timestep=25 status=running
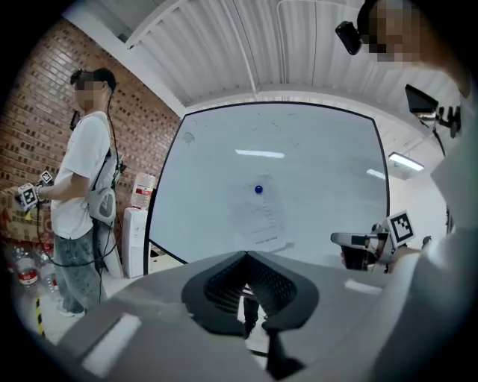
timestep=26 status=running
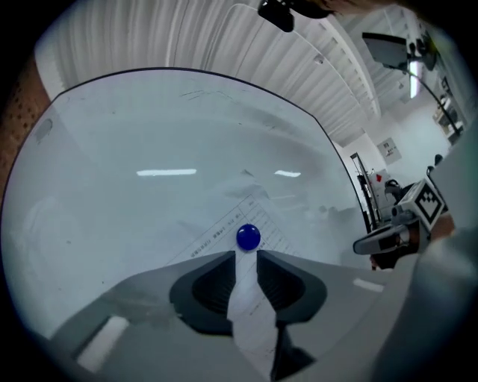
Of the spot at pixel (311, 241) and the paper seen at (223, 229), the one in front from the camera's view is the paper seen at (223, 229).
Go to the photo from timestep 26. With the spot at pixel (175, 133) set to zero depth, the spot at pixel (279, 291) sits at -0.066 m.
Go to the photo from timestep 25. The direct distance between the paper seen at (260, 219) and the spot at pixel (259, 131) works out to 0.367 m.
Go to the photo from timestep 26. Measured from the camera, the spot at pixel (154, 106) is 0.131 m away.
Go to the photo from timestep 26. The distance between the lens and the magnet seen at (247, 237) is 0.122 m.
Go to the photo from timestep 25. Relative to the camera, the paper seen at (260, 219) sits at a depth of 0.395 m.
